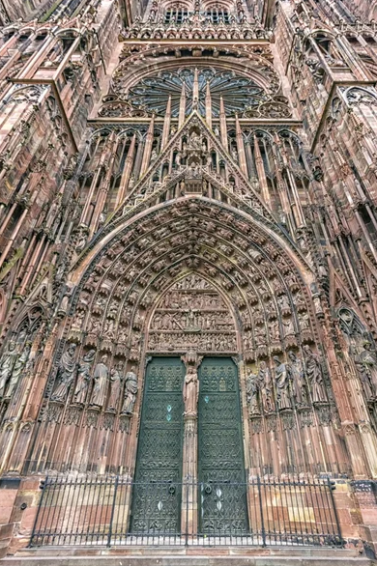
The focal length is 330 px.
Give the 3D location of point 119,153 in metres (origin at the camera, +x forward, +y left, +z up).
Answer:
(11.07, 2.30, 4.33)

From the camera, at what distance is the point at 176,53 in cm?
1591

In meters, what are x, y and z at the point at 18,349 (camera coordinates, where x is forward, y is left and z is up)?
(6.56, 3.35, -1.31)

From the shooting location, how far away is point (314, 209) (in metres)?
9.01

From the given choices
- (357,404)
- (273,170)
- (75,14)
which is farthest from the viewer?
(75,14)

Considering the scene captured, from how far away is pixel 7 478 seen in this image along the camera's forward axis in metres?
5.48

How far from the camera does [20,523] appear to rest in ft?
17.8

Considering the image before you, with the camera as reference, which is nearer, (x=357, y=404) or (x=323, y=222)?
(x=357, y=404)

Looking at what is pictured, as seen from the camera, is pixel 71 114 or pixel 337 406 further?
pixel 71 114

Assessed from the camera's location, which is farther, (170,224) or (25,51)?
(25,51)

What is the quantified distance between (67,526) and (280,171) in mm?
9934

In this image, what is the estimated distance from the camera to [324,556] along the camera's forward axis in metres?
4.87

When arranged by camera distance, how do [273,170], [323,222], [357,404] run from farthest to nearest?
[273,170] → [323,222] → [357,404]

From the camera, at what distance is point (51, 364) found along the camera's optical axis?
673 centimetres

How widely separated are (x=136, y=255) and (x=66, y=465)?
16.3 feet

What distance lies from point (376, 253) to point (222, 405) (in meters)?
4.66

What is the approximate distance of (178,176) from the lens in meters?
9.62

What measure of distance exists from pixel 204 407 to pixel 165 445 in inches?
46.7

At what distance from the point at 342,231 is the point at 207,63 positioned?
1272cm

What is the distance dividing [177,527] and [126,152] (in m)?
10.6

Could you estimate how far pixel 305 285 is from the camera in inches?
299

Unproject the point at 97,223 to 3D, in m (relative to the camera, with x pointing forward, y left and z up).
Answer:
(8.88, 2.44, 1.59)

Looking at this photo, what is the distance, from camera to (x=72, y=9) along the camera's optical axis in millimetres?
14860
